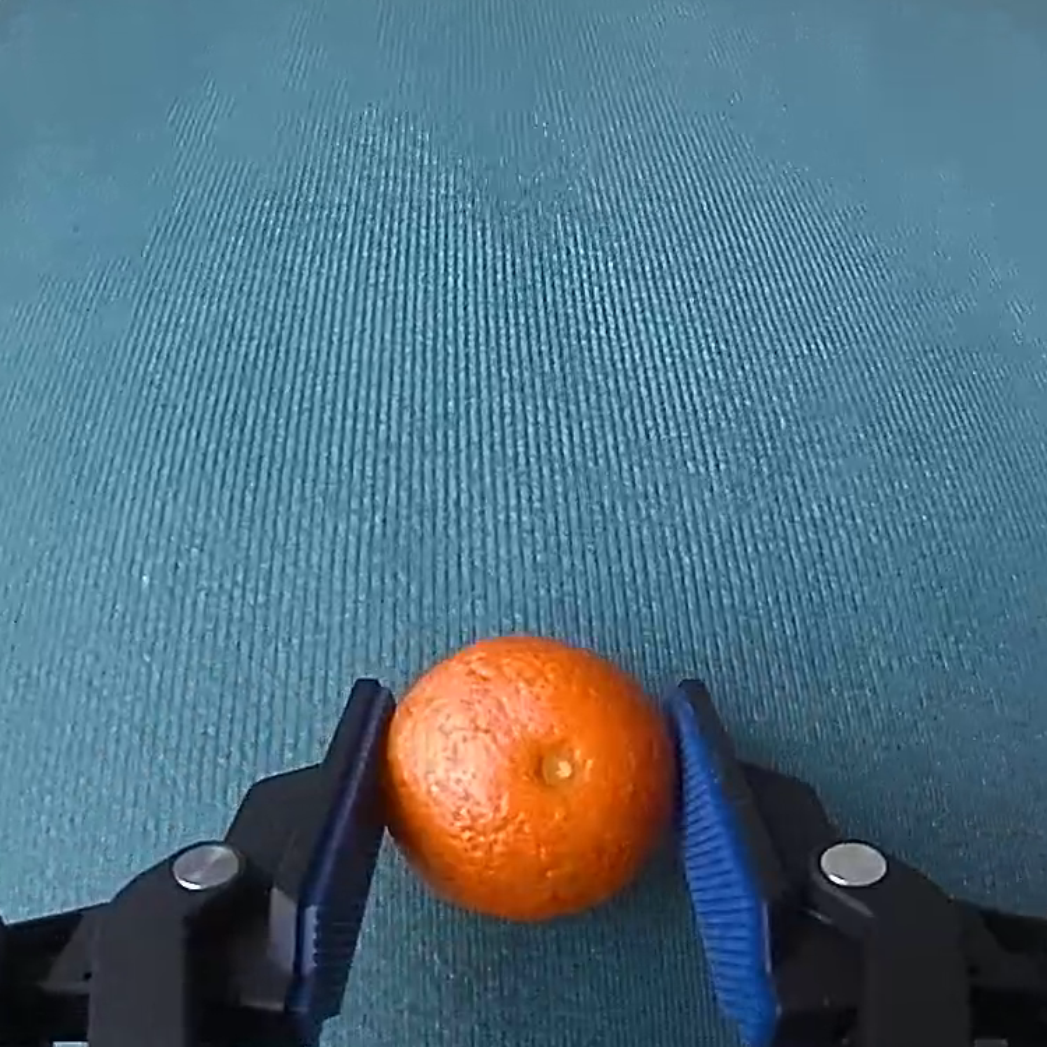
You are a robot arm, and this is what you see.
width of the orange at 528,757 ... 3.5 centimetres
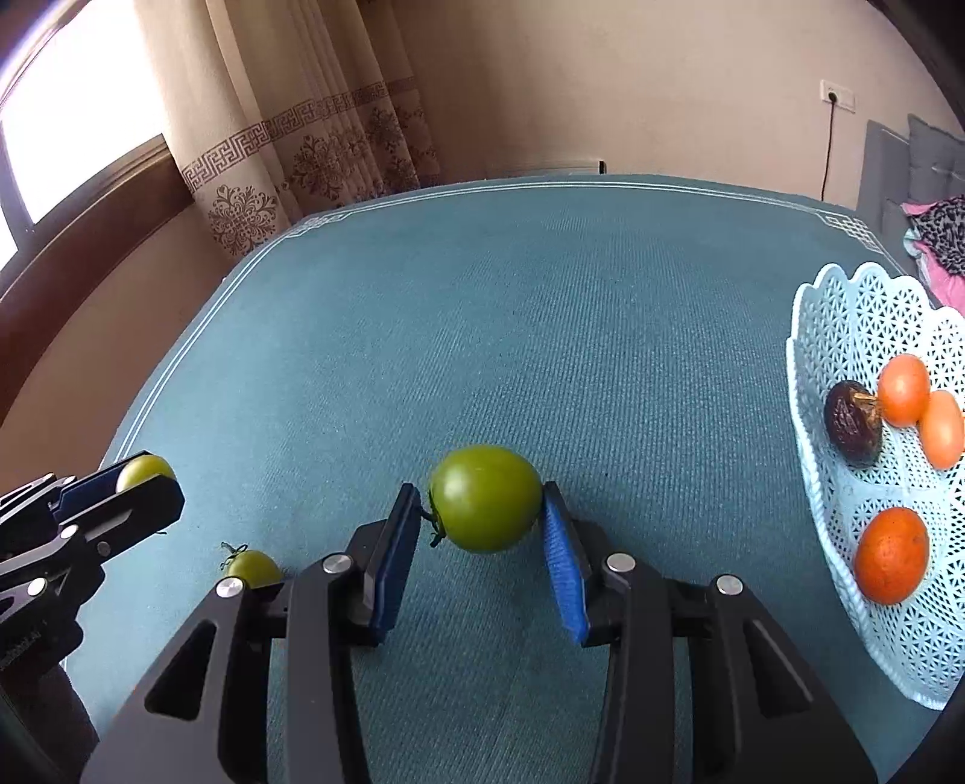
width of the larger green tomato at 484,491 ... 3.5 centimetres
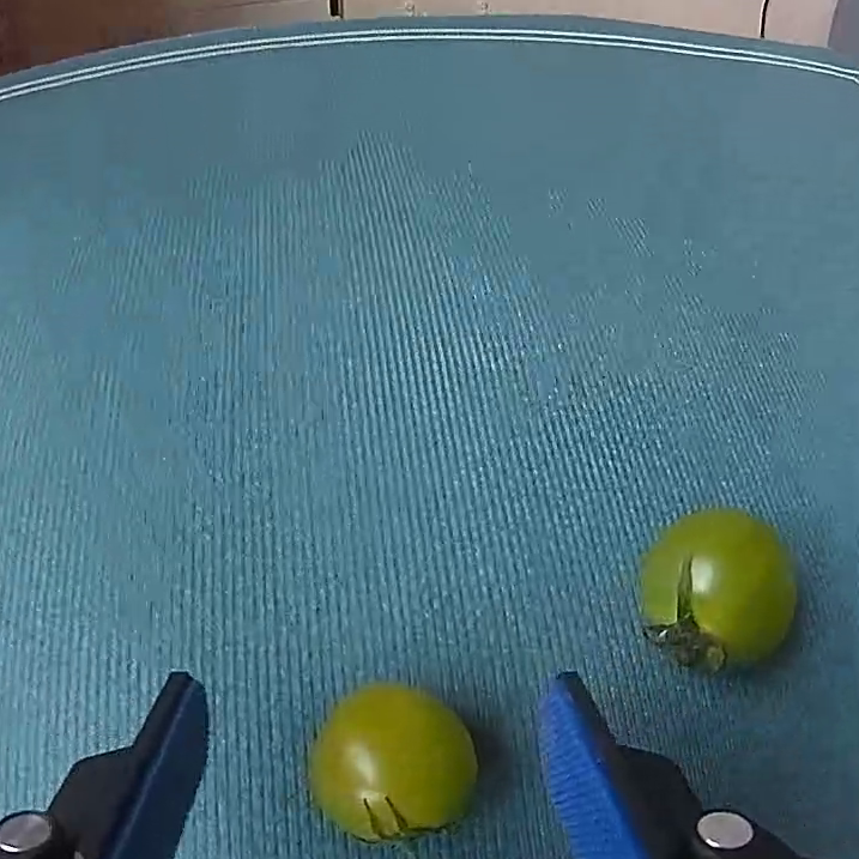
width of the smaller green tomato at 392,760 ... 2.9 centimetres
